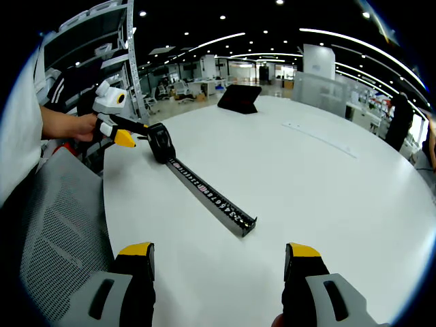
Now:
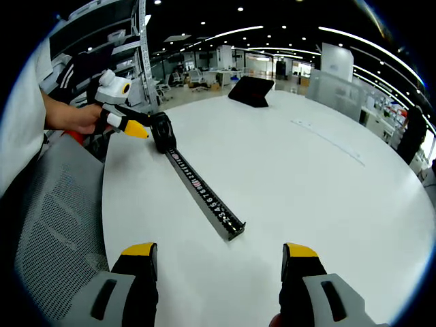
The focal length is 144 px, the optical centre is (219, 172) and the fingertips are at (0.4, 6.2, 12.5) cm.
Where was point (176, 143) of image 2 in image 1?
[175, 152]
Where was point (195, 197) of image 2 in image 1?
[203, 200]
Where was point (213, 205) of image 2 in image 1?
[223, 206]
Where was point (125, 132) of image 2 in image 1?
[116, 142]
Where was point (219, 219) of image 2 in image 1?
[230, 218]
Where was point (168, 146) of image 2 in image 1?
[168, 156]
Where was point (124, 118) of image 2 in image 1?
[114, 127]
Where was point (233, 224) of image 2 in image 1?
[245, 221]
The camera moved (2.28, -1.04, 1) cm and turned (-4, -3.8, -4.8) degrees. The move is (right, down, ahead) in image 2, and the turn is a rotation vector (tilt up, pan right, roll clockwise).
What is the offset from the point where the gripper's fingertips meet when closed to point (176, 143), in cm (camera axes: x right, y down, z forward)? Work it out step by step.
Match in image 1: (175, 152)
Lens distortion: small
Corrected for the turn = (175, 152) rotated by (4, 3.8, 4.8) degrees = (187, 139)
Parallax in x = 187 - 176 = 11 px
Pixels from centre = 187 - 219 = -32 px
Depth = (focal length · move right - pixels from centre · move ahead) / parallax = (144 · 2.28 - (-32) · 1) / 11 = (328.32 - (-32)) / 11 = 360.32 / 11 = 32.8 cm
Right of the camera ≈ -10.4 cm
Down from the camera ≈ -7.0 cm
From the fingertips = (right, down, depth) - fingertips = (-10.4, -7.0, 32.8) - (0.4, 6.2, 12.5) = (-10.8, -13.2, 20.3) cm
Between the fingers? no
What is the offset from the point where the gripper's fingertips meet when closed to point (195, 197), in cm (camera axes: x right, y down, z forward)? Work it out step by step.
Match in image 1: (203, 200)
Lens distortion: small
Corrected for the turn = (203, 200) rotated by (4, 3.8, 4.8) degrees = (211, 189)
Parallax in x = 211 - 195 = 16 px
Pixels from centre = 211 - 219 = -8 px
Depth = (focal length · move right - pixels from centre · move ahead) / parallax = (144 · 2.28 - (-8) · 1) / 16 = (328.32 - (-8)) / 16 = 336.32 / 16 = 21.0 cm
Right of the camera = (x - centre x) · depth / focal length = (195 - 219) · 21.0 / 144 = -3.5 cm
Down from the camera = (y - centre y) · depth / focal length = (197 - 172) · 21.0 / 144 = 3.6 cm
From the fingertips = (right, down, depth) - fingertips = (-3.5, 3.6, 21.0) - (0.4, 6.2, 12.5) = (-3.9, -2.6, 8.5) cm
Between the fingers? no
